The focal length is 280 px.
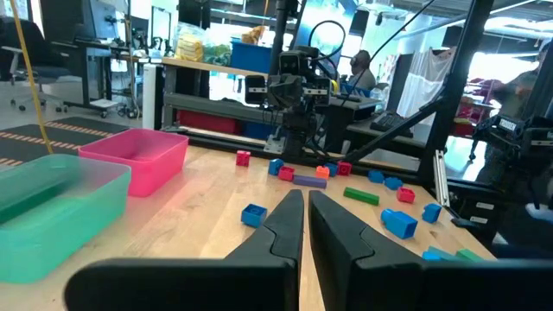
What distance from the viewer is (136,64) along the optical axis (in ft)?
12.393

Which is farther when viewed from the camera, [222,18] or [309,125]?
[222,18]

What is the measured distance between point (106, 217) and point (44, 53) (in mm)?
3841

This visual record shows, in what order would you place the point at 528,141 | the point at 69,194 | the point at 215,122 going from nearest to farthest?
the point at 69,194 < the point at 528,141 < the point at 215,122

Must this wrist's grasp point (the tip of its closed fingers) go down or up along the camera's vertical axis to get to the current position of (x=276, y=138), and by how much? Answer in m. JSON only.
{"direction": "up", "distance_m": 0.079}

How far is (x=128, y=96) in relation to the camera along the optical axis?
12.547 feet

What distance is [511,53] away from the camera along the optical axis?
13.404 feet

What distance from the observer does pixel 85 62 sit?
334.6 cm

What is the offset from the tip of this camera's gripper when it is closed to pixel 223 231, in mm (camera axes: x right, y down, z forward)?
(-92, 90, 305)

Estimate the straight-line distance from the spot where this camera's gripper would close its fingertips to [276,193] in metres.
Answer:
0.456

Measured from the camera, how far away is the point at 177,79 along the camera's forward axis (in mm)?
2307

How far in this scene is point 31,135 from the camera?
2850mm

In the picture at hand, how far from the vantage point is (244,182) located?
0.588 meters

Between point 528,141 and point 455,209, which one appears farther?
point 455,209

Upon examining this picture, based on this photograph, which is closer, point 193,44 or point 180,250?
point 180,250

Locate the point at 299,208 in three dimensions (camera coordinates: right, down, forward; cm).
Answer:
(0.6, 1.6, 8.8)

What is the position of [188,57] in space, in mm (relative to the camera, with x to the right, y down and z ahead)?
(-588, -659, 1820)

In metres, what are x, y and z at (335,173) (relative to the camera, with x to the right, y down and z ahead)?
(0.146, 0.038, 0.718)

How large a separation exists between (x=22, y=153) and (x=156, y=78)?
1.362 metres

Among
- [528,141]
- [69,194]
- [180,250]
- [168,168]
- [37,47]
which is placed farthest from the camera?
[37,47]

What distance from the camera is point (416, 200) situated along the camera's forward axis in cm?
64.6

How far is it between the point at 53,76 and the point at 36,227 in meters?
3.792

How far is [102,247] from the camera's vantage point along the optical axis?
1.124 feet

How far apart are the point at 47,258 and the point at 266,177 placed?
16.10 inches

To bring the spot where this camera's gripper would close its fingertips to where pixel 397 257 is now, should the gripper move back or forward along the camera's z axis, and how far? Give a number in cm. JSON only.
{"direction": "back", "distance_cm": 5.1}

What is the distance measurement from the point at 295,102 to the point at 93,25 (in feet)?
12.783

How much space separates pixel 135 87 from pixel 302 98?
383.9cm
